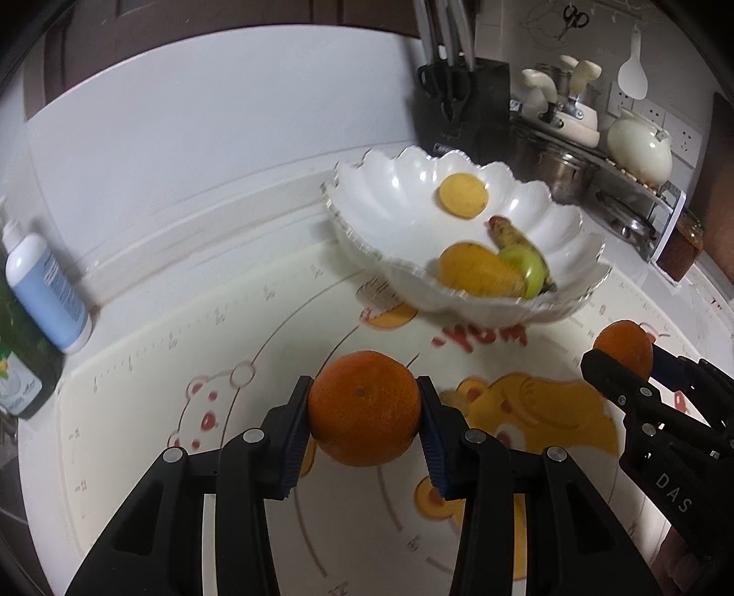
camera-to-surface at column 428, row 497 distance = 13.3 centimetres
farther from lens, the surface at column 254, row 423 or the surface at column 141, row 230 = The surface at column 141, row 230
distance from camera to the surface at column 360, row 348 = 20.4 centimetres
distance camera to the surface at column 273, row 85 = 23.1 centimetres
